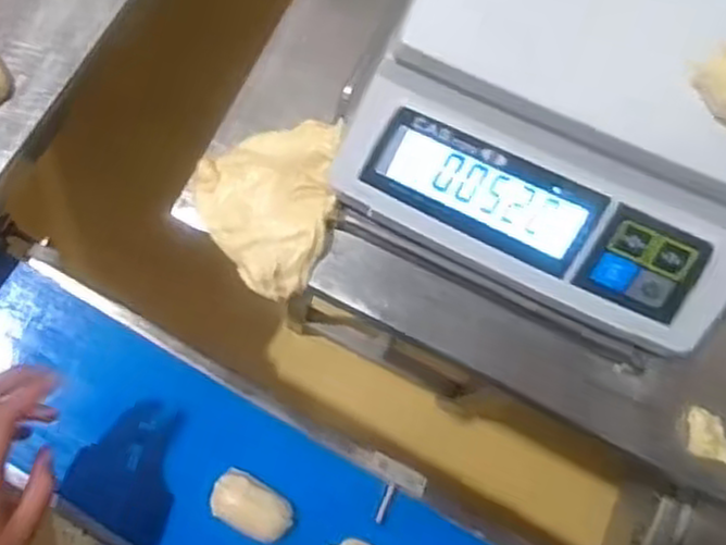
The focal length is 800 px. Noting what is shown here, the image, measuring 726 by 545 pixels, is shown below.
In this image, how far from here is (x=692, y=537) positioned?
78.1 cm

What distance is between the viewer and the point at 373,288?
57.5cm

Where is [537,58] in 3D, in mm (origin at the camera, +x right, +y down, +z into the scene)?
(101, -129, 495)

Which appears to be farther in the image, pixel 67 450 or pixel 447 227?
pixel 67 450

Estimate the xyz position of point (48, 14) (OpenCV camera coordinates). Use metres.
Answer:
(-0.275, -0.226, 0.651)

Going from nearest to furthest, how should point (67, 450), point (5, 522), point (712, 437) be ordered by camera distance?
point (5, 522) < point (712, 437) < point (67, 450)

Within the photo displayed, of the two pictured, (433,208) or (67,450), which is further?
(67,450)

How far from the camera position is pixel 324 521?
69.2 cm

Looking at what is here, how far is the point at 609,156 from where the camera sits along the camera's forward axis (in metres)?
0.495

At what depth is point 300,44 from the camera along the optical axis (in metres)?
0.595

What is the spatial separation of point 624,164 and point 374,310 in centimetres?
18.7

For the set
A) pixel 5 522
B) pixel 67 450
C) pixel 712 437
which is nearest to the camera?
pixel 5 522

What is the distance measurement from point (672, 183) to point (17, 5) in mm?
535

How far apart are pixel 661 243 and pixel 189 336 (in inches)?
44.78

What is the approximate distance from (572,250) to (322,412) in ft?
3.500

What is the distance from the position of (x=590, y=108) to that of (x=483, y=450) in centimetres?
106.7

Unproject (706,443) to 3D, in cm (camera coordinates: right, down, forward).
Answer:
(20.3, 10.0, 55.4)

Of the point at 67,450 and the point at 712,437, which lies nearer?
the point at 712,437

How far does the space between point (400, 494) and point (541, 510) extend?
80.2 centimetres

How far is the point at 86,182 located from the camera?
4.632 feet

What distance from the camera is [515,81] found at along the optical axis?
19.41 inches

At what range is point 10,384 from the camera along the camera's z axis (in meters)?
0.486

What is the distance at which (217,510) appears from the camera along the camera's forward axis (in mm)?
678
